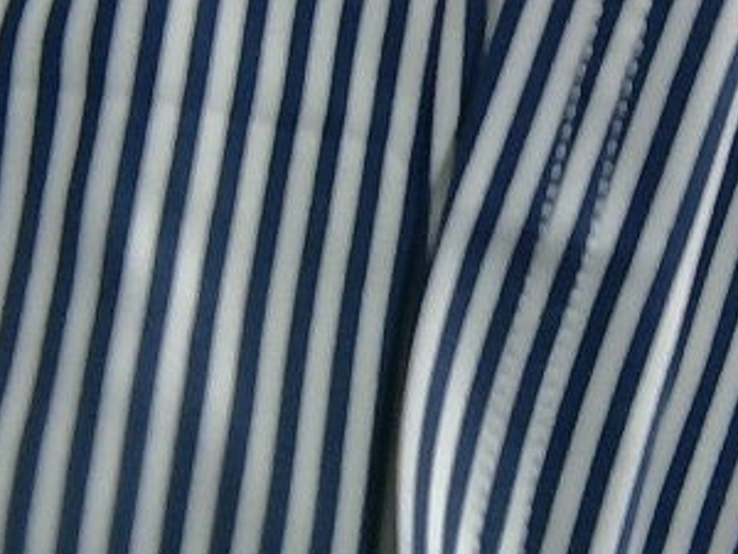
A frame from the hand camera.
Along the camera's viewing axis, point (343,114) is 0.155 m out.
Along the camera's viewing axis, point (89,40) is 0.152 m out.
Along the camera's viewing axis, point (476,365) is 0.151 m out.
Along the camera's viewing axis, point (539,414) is 0.152 m out.
Along the camera's viewing axis, point (47,114) is 0.154 m out.
